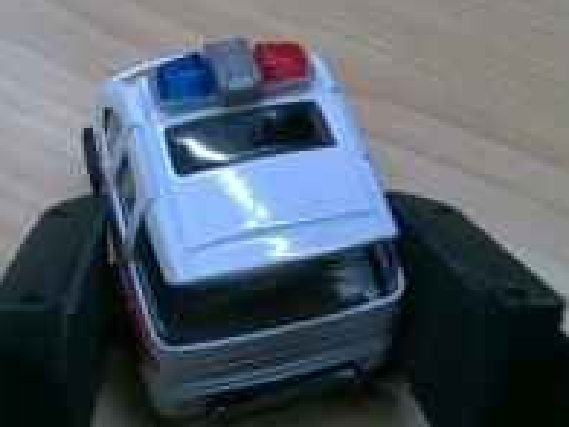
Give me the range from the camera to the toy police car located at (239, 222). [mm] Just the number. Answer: 78
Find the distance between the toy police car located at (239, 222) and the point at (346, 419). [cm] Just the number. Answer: 4.4
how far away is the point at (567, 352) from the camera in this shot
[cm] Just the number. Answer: 7.0
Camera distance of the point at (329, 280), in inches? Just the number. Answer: 3.3
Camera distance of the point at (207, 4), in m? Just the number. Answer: 0.148
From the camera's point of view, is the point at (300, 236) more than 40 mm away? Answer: yes
